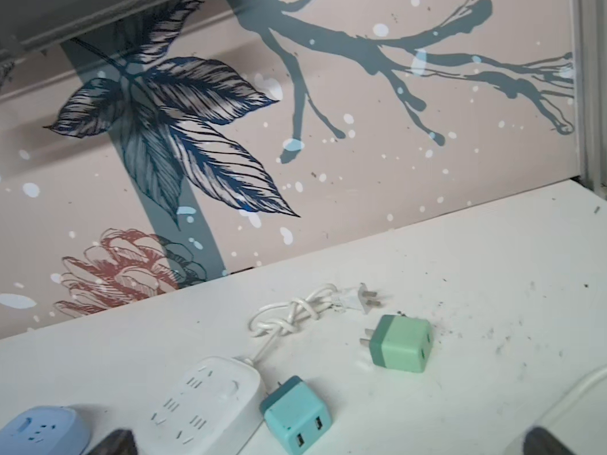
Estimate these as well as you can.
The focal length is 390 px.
Input: Which way could the teal plug at (294, 412) slide in the image and risk hitting the green plug at (397, 342), right or left?
Output: right
Input: Poking the green plug at (397, 342) so it drifts away from the teal plug at (294, 412): left or right side, as the camera sees it?
Output: left
